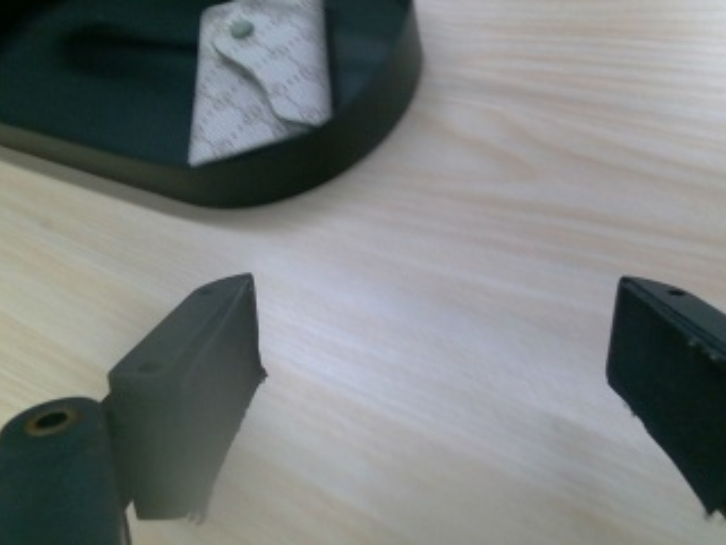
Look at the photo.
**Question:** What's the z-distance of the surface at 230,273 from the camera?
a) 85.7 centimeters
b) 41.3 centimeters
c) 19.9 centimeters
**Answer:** c

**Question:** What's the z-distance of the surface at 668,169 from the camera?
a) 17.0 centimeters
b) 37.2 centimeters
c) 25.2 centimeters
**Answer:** a

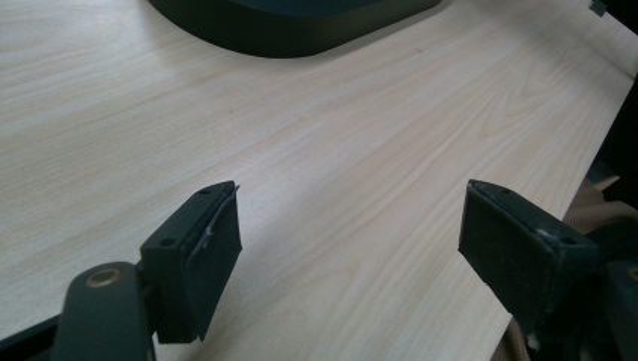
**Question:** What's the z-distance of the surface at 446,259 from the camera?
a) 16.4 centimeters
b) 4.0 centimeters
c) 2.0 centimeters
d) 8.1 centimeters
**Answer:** a

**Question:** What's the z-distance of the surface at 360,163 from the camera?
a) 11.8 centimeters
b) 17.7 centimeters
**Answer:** b

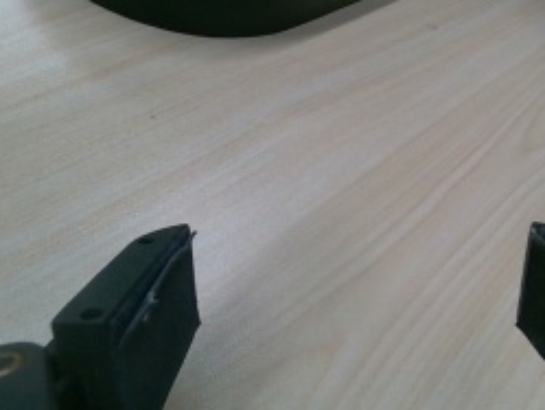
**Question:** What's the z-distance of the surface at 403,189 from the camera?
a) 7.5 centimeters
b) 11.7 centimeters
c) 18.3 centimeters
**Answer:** c

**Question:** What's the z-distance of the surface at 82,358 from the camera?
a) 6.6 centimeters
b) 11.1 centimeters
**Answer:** a

